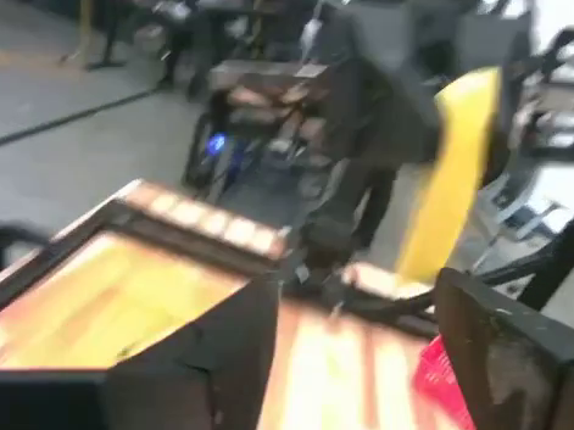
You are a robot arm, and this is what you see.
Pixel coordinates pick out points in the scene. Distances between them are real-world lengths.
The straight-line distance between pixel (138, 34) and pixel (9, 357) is 5008 mm.
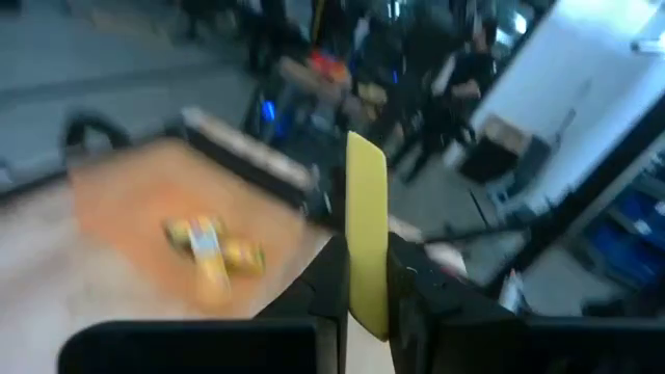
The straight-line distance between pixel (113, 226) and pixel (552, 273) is 4021 mm.
